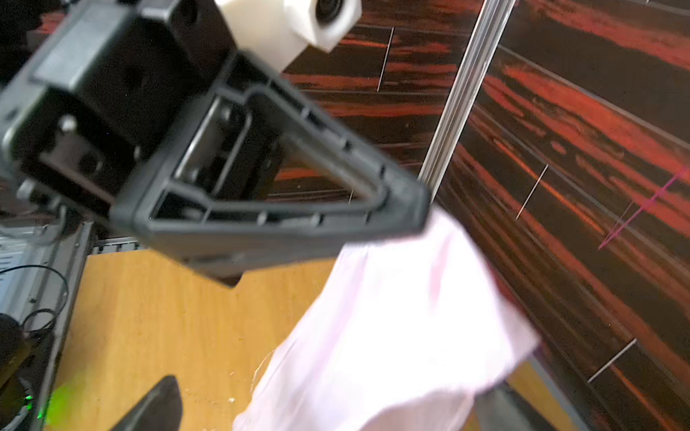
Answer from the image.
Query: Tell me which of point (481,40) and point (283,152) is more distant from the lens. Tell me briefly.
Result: Probably point (481,40).
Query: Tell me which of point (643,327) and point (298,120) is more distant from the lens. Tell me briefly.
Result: Probably point (643,327).
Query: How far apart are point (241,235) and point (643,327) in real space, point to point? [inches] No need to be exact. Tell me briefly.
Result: Somewhere around 23 inches.
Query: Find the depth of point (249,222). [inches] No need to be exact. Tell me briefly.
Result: Estimated at 4 inches.
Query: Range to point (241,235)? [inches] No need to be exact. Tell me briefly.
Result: Approximately 4 inches.
